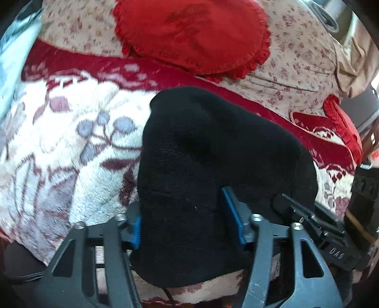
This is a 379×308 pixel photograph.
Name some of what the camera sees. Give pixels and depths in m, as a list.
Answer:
- floral quilt [296, 59]: 0.383 m
- black knit pants [201, 165]: 0.111 m
- red heart-shaped frilled cushion [189, 35]: 0.247 m

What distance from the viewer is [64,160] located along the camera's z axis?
112 millimetres

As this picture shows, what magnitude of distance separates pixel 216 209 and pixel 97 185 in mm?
111

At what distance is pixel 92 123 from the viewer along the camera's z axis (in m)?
0.14

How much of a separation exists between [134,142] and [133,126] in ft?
0.07

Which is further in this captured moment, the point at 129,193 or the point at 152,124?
the point at 129,193

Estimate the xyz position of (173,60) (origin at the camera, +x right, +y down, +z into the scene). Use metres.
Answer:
(-0.034, -0.233, 0.303)

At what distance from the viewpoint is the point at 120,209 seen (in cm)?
12.1

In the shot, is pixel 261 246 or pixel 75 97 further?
pixel 75 97

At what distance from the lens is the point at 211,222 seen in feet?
0.34

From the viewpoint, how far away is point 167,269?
8.3cm

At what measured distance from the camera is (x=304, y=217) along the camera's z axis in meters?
0.10

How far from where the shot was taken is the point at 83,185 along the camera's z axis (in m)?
0.12

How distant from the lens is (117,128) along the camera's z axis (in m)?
0.15

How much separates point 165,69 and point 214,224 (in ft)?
0.89

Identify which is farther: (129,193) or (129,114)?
(129,114)

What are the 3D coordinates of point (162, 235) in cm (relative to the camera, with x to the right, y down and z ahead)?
(-1.8, 5.7, 9.1)

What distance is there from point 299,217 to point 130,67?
0.31 meters
